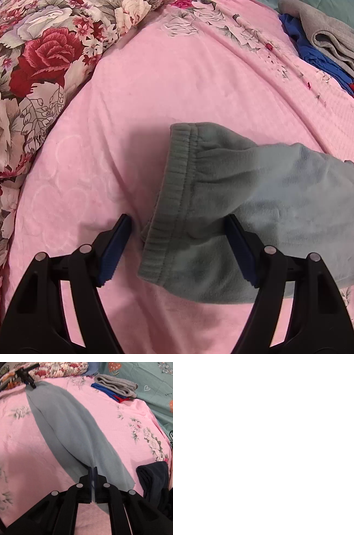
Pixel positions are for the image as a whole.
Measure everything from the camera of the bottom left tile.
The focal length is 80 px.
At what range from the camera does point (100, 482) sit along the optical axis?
0.278 ft

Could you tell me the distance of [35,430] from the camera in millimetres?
161

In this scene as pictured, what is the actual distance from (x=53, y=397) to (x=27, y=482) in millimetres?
279

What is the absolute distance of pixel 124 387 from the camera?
316 mm

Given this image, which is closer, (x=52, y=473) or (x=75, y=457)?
(x=52, y=473)

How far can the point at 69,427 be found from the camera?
0.182m

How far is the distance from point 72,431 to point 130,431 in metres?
0.225

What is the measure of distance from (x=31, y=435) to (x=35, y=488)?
4.31 inches

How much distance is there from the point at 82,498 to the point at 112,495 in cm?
2.7

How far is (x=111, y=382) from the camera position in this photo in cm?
33.3

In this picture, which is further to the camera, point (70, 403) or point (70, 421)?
point (70, 403)

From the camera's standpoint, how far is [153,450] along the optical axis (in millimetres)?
272

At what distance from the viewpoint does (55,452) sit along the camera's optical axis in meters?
0.151

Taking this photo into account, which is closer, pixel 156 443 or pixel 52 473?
pixel 52 473

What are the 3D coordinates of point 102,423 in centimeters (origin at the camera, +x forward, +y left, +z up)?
(25.2, -5.0, 8.2)

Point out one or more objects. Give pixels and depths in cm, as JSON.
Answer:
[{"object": "grey pants", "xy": [70, 426], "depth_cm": 18.4}]

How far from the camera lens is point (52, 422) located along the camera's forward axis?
0.182 meters

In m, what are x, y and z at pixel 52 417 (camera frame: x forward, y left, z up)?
(0.190, 0.089, 0.081)
